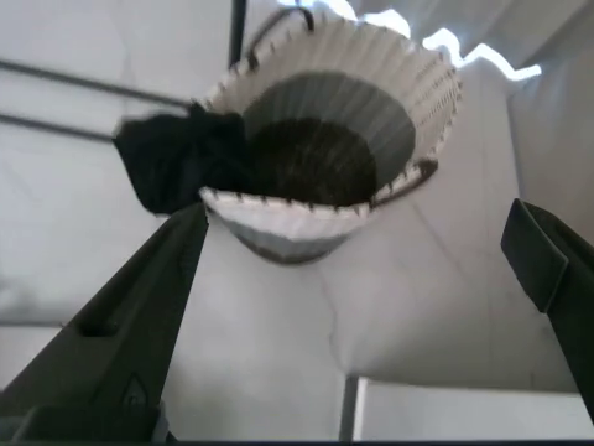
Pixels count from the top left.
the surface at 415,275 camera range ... 1070 mm
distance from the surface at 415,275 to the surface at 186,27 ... 950 mm
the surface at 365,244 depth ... 1063 mm
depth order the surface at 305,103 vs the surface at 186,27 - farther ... the surface at 186,27
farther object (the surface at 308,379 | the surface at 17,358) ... the surface at 308,379
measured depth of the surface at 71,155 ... 976 mm
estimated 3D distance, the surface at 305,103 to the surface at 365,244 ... 400 mm
